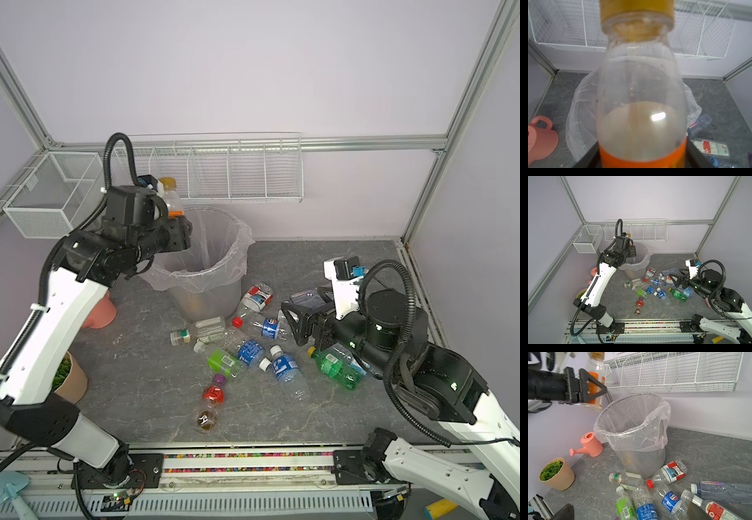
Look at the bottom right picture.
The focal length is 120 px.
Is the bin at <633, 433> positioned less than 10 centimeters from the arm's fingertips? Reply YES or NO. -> NO
